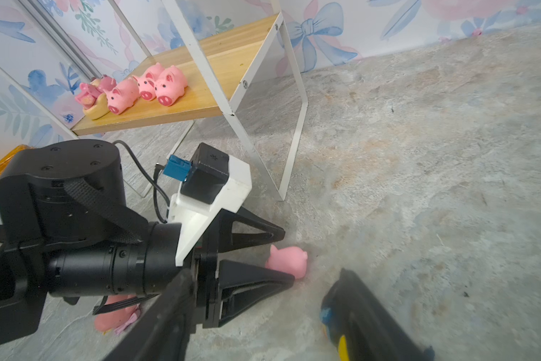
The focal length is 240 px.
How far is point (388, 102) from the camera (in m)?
0.380
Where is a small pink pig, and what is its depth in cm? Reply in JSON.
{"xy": [288, 260], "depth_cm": 24.5}
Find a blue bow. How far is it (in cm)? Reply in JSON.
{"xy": [326, 24], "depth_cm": 49.4}
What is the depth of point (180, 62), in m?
0.372
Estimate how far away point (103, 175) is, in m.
0.174
